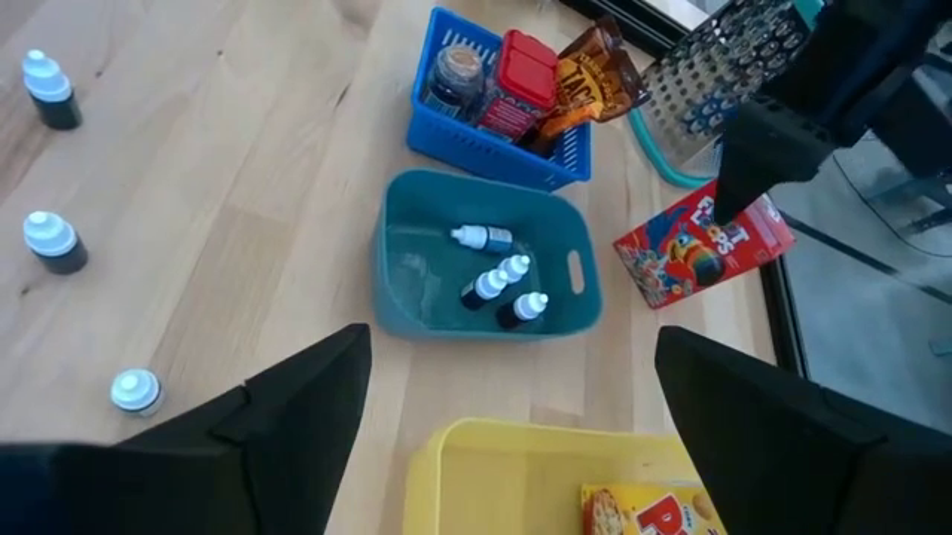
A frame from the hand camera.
Input: Is the small bottle at (51, 237) on the left or right of the gripper as seen in the photo?
Output: Left.
Input: How far away from the fingertips is the brown packet?
Output: About 13.0in.
Input: The small bottle at (51, 237): how far in front of the fingers, along the direction the hand points?
Output: About 4.6in.
